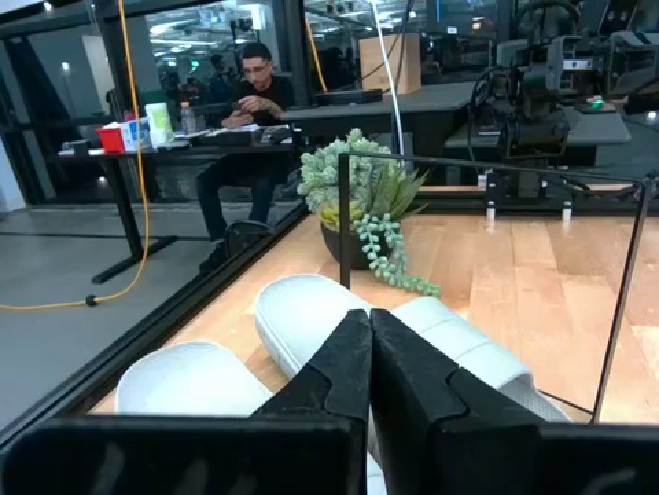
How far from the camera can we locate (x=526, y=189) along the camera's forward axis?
717 mm

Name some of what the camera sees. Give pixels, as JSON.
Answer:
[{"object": "person", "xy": [250, 94]}, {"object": "plant", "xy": [357, 186]}]

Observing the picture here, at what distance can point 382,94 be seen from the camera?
1230 mm

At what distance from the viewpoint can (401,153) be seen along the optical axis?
108.2 centimetres

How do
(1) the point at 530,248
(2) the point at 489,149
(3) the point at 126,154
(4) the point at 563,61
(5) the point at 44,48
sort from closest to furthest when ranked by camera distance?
(4) the point at 563,61 → (1) the point at 530,248 → (2) the point at 489,149 → (3) the point at 126,154 → (5) the point at 44,48

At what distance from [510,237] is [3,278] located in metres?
4.017

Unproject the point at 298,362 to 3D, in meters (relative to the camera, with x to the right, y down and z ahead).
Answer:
(-0.021, 0.077, 0.295)

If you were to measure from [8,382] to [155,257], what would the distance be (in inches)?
58.92

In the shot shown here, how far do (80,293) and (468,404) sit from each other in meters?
3.456

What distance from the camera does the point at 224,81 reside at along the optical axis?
11.002 feet

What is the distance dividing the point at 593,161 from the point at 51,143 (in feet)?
17.177

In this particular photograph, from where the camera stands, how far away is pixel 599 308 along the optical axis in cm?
44.4

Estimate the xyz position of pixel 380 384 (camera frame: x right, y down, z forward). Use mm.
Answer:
(10, 26, 84)

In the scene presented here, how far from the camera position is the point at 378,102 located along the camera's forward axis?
118.5cm

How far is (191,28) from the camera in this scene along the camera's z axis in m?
3.334

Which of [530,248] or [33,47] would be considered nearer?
[530,248]

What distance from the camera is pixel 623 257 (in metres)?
0.547

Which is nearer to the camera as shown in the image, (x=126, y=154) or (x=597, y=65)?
(x=597, y=65)
